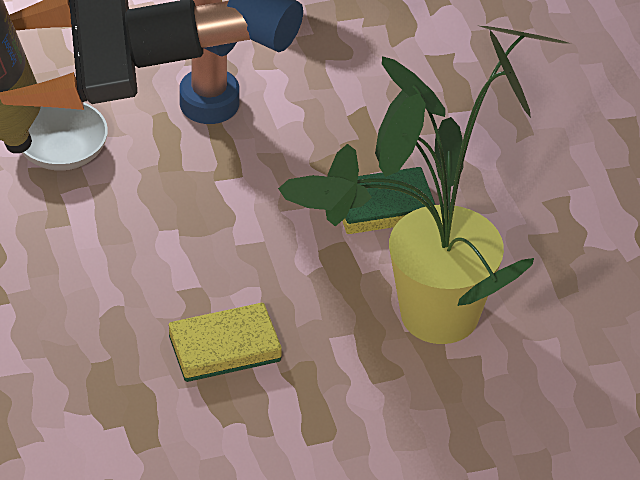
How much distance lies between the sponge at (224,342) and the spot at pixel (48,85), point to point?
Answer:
41 cm
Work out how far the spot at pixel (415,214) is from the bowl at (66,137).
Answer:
49 cm
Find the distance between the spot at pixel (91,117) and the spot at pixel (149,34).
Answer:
50 cm
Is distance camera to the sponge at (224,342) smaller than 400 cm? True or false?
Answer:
true
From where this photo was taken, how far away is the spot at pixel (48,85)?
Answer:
251 cm
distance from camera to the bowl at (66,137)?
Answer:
300 cm
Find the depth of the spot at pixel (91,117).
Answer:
300 cm
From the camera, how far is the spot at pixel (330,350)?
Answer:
278 cm
